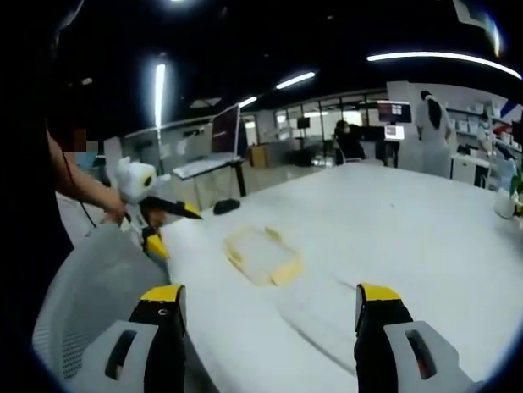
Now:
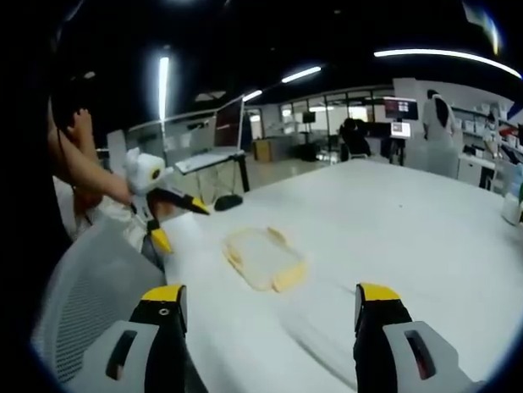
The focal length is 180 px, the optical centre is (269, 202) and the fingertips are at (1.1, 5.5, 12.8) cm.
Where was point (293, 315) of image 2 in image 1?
[291, 306]
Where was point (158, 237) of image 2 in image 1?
[154, 243]
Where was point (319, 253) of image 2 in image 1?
[315, 250]
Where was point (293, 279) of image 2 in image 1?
[290, 273]
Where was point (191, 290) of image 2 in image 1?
[190, 290]
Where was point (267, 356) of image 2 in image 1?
[269, 345]
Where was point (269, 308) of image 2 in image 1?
[268, 301]
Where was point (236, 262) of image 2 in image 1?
[236, 260]
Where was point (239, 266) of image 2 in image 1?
[238, 263]
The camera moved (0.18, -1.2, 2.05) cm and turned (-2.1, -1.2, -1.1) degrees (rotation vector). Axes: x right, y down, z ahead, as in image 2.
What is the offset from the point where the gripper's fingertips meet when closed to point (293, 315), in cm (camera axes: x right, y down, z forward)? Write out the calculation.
Match in image 1: (291, 306)
Lens distortion: too large to triangulate
Depth ≈ 20.5 cm
Right of the camera ≈ 3.2 cm
Down from the camera ≈ 15.2 cm
From the fingertips = (right, down, depth) − fingertips = (3.2, 15.2, 20.5) − (1.1, 5.5, 12.8) = (2.1, 9.7, 7.7) cm
Would closing now pinch that exact spot? no
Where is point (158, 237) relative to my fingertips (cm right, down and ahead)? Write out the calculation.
Match in image 1: (154, 243)
Lens distortion: too large to triangulate
Depth ≈ 26.8 cm
Right of the camera ≈ -19.4 cm
Down from the camera ≈ 6.2 cm
From the fingertips = (right, down, depth) − fingertips = (-19.4, 6.2, 26.8) − (1.1, 5.5, 12.8) = (-20.5, 0.7, 14.0) cm
Would closing now pinch that exact spot? no
